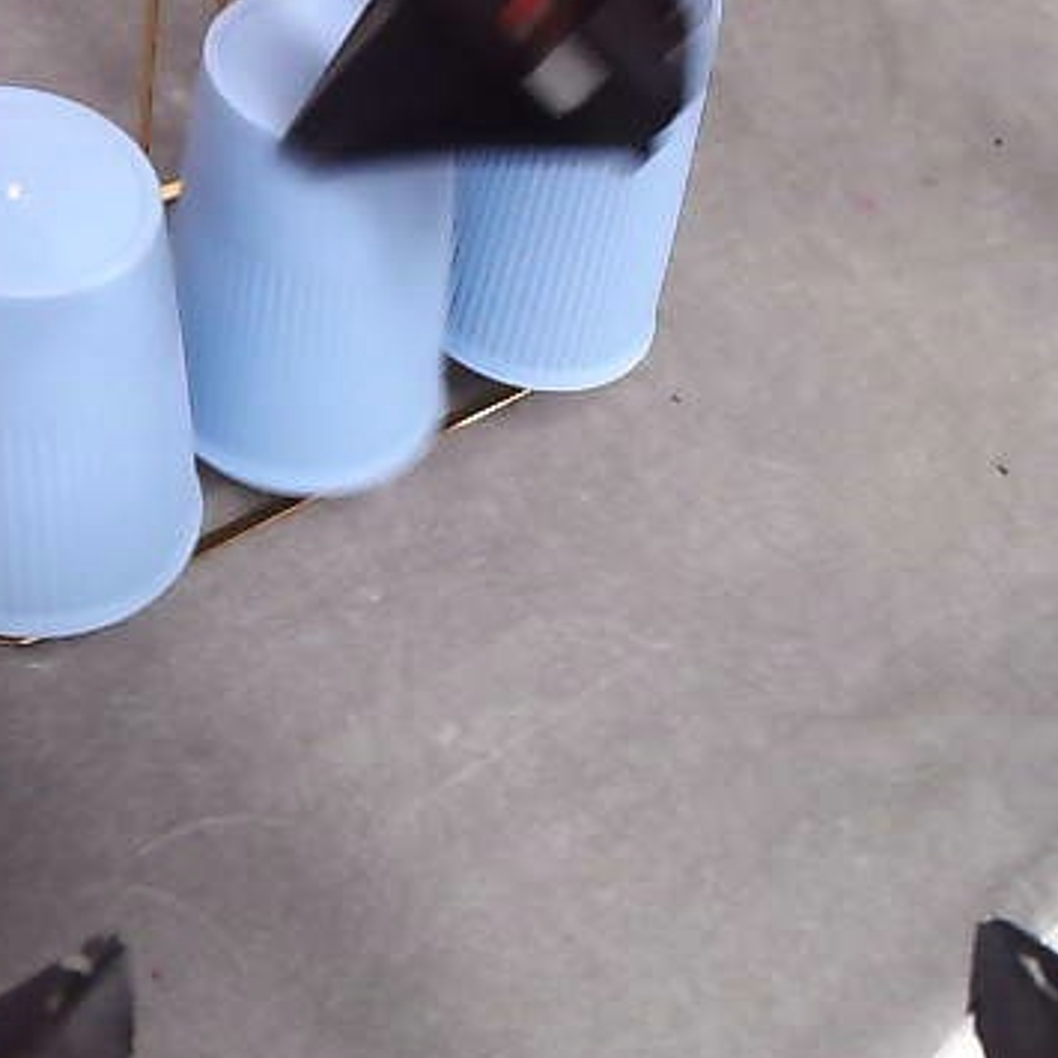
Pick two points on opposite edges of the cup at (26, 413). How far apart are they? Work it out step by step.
Actual size ≈ 12.6 cm
Endpoints: (19, 86), (32, 634)
Size in pixels = sqrt((32 - 19)^2 + (634 - 86)^2) = 548 px
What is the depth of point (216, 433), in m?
0.374
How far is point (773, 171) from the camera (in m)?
0.559
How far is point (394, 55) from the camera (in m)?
0.284
